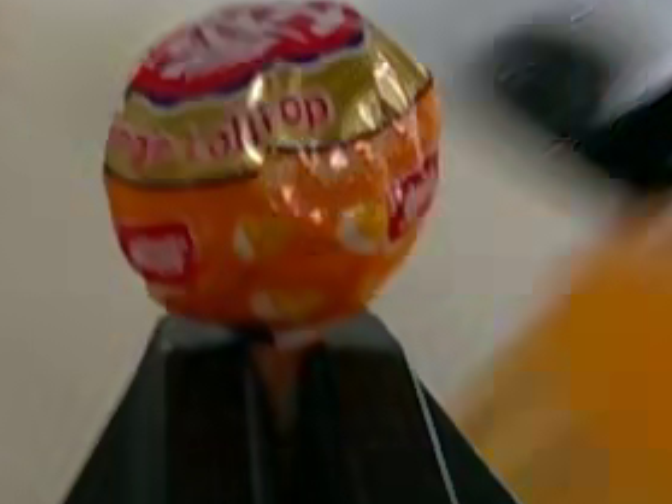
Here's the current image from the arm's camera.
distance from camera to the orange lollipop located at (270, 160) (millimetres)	74
